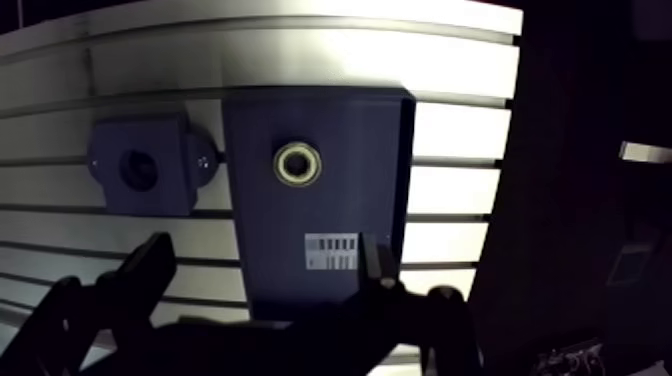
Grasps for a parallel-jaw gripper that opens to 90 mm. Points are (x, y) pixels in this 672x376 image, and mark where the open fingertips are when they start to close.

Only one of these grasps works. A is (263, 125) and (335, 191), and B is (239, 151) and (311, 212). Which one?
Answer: A

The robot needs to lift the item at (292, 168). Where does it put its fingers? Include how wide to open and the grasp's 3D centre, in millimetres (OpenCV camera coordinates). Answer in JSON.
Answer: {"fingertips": [[261, 153], [334, 168]], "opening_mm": 54, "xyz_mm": [-25, -27, 275]}

